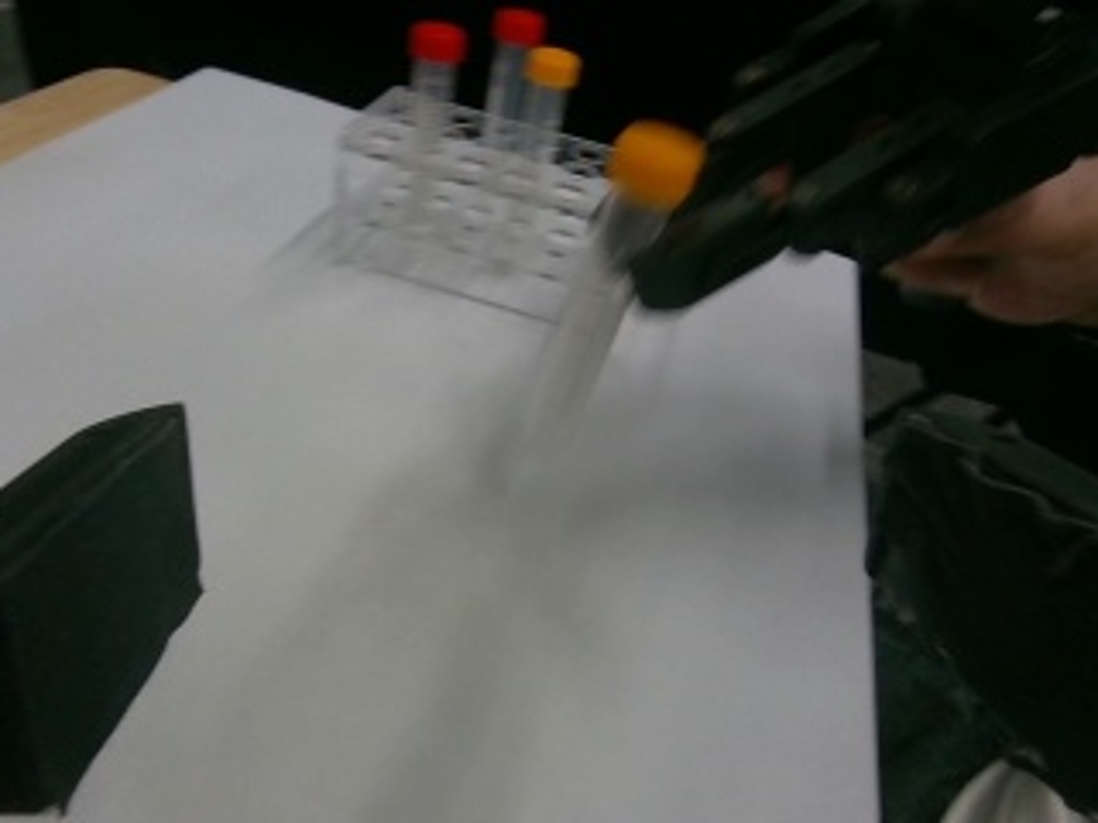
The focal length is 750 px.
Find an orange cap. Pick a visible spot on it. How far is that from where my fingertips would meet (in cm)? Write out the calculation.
Where the fingertips would meet: at (526, 462), depth ≈ 11.4 cm
Orange cap: at (657, 159), depth ≈ 18.0 cm
Forward = object depth - fingertip depth = 18.0 - 11.4 = 6.6 cm
Right of the fingertips ≈ 3.7 cm
Down from the fingertips ≈ -6.9 cm
Distance = √(forward² + right² + down²) = √(6.6² + 3.7² + (-6.9)²) = 10.2 cm
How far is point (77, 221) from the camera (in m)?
0.404
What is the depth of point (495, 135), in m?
0.388
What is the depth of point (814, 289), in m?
0.460
